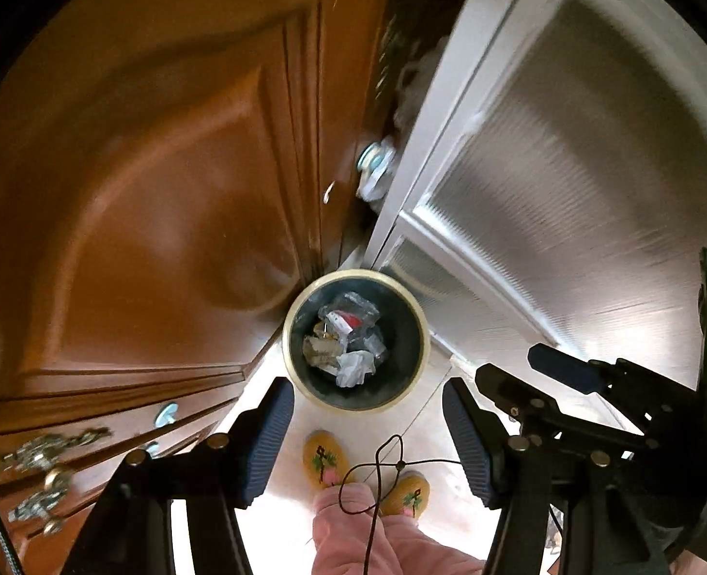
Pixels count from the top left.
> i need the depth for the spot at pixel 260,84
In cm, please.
11.1
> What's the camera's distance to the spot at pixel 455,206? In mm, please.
254
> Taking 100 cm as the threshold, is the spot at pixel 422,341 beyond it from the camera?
no
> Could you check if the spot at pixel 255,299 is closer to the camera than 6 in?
no
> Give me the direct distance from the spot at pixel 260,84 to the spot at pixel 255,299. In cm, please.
25.4
